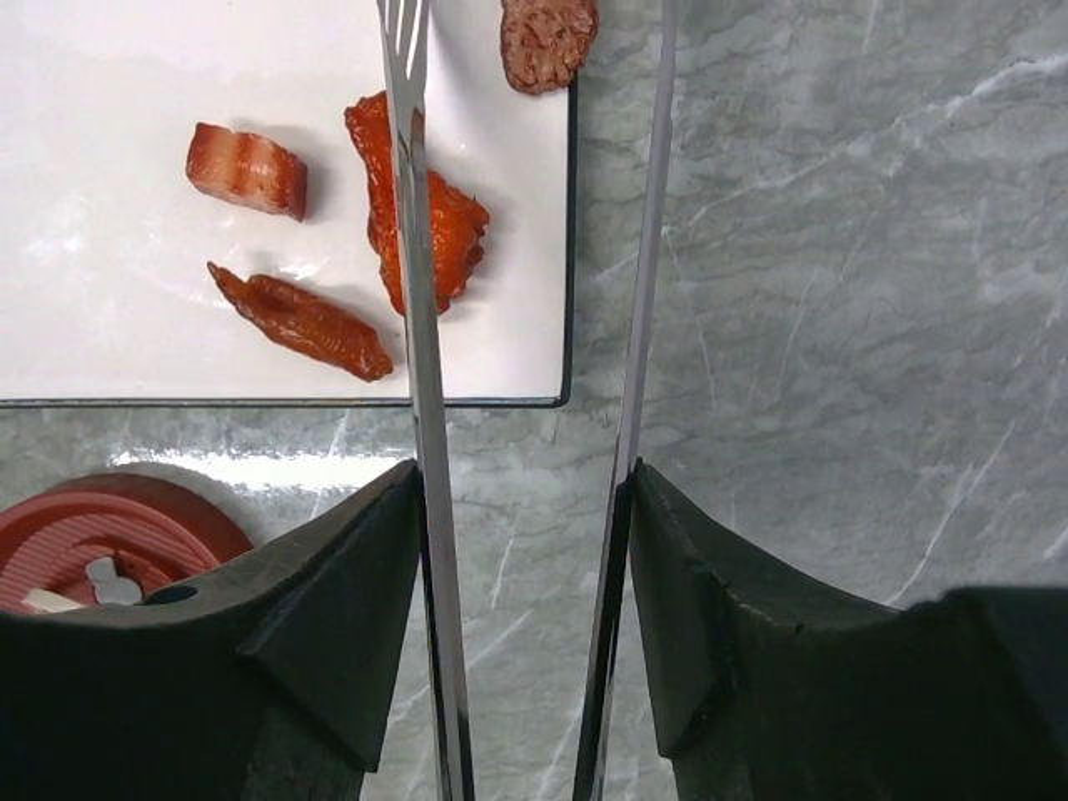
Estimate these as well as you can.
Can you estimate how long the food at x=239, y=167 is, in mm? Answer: ~36 millimeters
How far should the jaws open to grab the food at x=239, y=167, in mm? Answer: ~22 millimeters
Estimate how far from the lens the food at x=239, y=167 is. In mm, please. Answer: ~204 millimeters
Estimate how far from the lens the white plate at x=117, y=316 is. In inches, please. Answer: ~8.8 inches
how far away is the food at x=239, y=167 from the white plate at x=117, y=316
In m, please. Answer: ~0.070 meters
